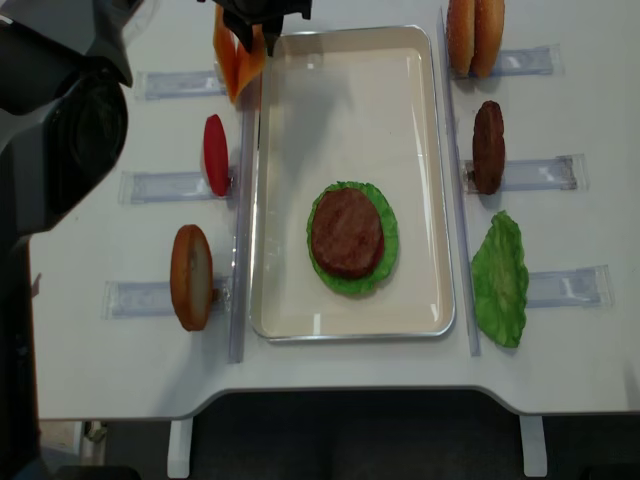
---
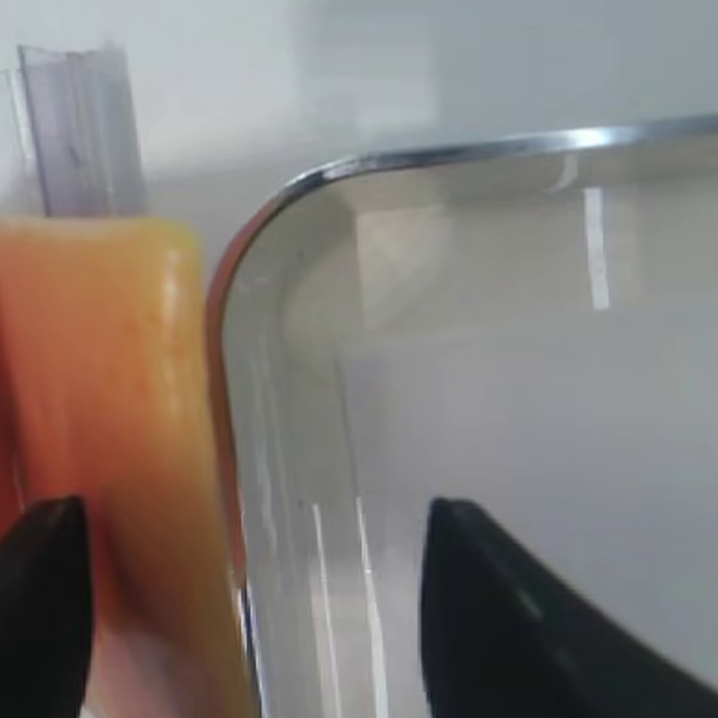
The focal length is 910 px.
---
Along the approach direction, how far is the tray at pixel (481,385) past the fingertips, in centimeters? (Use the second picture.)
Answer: About 5.4 cm along the axis.
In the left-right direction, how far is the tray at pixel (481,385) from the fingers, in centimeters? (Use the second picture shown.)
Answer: For the tray at pixel (481,385): 4.4 cm right.
